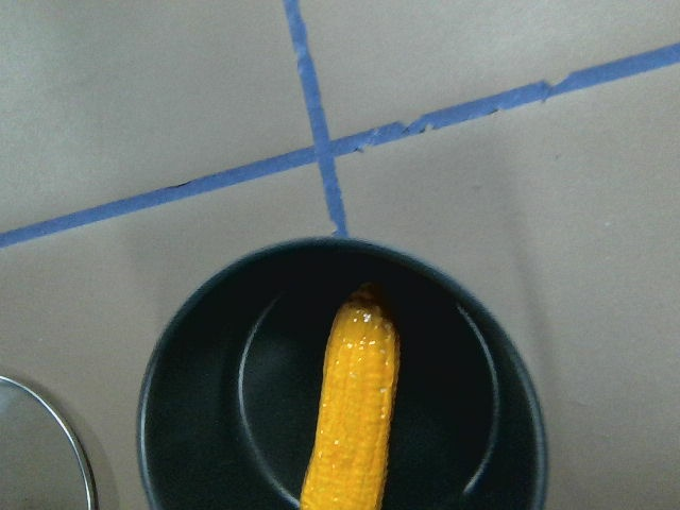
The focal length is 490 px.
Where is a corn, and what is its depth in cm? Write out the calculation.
Location: (345, 475)
Edge pixels: (321, 394), (392, 406)
Apparent size = √((392 − 321)² + (406 − 394)²) = 72 px
True size ≈ 3.8 cm
Distance from the camera = focal length × true size ÷ apparent size = 490 × 3.8 ÷ 72 = 25.9 cm
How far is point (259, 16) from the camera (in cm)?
32.5
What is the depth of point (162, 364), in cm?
26.9
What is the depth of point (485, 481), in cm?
27.5
